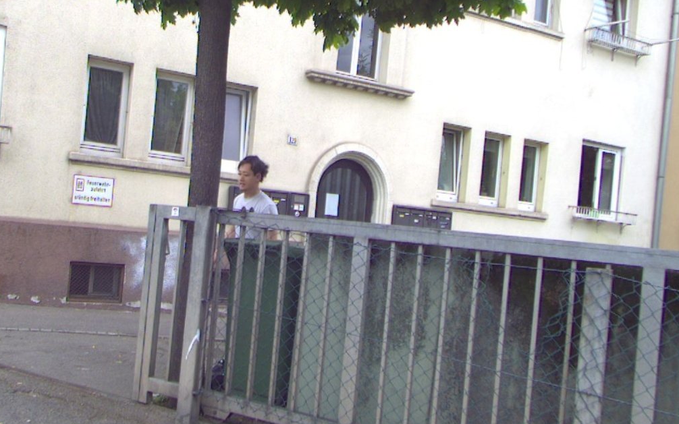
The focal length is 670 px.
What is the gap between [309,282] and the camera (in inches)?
144

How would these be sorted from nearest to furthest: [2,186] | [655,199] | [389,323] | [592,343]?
1. [592,343]
2. [389,323]
3. [2,186]
4. [655,199]

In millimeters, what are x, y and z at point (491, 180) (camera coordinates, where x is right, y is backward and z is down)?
(2876, -13360, -570)

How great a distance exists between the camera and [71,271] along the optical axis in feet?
24.5

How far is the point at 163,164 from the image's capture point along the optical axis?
8.23 m

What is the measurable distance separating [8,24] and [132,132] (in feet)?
5.97

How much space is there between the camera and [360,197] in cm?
1113

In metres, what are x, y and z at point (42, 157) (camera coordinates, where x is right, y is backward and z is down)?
(-3.43, -7.32, -0.61)

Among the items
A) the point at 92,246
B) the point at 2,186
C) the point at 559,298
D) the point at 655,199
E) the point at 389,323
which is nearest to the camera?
the point at 559,298

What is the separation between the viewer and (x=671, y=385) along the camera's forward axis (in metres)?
3.10

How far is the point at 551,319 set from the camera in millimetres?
3274

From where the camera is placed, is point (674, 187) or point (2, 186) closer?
point (2, 186)

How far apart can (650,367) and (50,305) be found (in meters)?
6.36

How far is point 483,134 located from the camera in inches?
433

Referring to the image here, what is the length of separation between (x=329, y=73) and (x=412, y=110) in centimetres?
159

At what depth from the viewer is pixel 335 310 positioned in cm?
363

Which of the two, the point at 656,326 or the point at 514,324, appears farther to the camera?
the point at 514,324

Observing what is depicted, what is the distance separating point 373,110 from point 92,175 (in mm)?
4172

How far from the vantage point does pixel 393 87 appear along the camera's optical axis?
388 inches

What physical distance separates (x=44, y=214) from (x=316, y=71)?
401 centimetres

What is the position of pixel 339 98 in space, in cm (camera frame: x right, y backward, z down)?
(-1, -952, -154)

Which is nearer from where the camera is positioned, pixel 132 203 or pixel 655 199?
pixel 132 203

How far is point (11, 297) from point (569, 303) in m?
6.15
